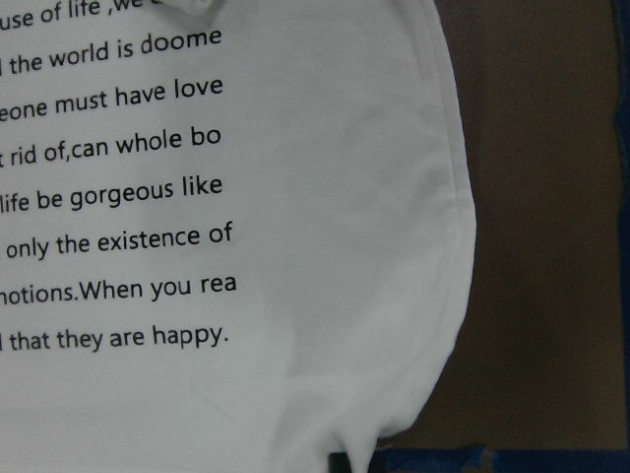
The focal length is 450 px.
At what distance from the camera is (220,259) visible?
199mm

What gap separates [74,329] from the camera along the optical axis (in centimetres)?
20.8

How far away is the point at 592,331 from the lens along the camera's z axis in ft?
0.606

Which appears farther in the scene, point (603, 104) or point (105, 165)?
point (105, 165)

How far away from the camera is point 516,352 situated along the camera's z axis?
189 millimetres

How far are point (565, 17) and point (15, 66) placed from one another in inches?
9.62

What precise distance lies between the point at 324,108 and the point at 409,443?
148 millimetres

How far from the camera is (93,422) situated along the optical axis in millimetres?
208

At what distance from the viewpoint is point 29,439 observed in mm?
213

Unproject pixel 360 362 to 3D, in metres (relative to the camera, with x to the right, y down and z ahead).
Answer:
(0.019, 0.054, 0.192)

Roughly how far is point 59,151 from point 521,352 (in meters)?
0.221

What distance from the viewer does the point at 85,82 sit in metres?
0.207

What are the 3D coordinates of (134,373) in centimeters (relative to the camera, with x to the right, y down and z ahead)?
(-8.2, 6.3, 20.5)

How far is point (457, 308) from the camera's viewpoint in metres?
0.189

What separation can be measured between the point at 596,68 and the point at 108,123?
0.209 m

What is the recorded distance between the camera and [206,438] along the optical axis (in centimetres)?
20.2

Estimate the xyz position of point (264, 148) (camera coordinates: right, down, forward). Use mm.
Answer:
(-23, -38, 197)

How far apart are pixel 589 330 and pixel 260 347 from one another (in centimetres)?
13.6

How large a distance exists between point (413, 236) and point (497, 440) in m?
0.092
